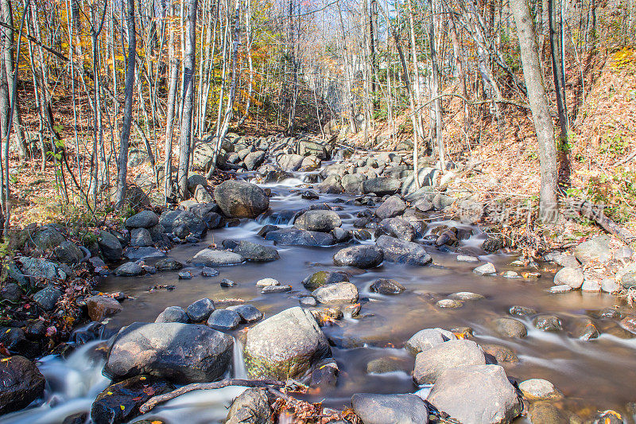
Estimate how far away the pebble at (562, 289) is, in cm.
594.5
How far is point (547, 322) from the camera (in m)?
4.89
